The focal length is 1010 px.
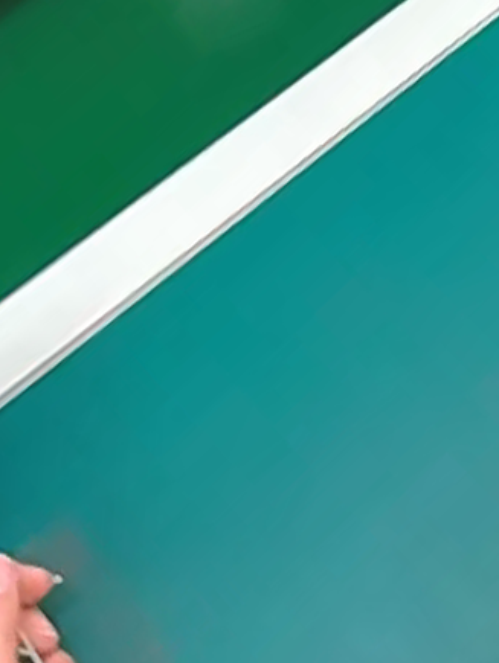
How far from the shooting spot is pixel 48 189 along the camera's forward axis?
1.27 meters

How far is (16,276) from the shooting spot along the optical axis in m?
1.28

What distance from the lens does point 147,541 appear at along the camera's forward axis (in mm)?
434

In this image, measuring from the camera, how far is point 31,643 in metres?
0.36

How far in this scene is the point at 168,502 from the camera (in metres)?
0.45

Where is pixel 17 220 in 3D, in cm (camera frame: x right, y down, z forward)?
(-29.3, -14.2, 126.4)

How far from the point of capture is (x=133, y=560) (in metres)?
0.42

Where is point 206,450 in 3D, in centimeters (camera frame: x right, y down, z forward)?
(-2.0, 5.4, 47.9)

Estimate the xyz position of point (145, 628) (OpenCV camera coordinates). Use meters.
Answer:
(-0.040, 0.113, 0.400)

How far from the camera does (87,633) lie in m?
0.40

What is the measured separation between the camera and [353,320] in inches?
21.47

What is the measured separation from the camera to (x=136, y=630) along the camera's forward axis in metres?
0.40
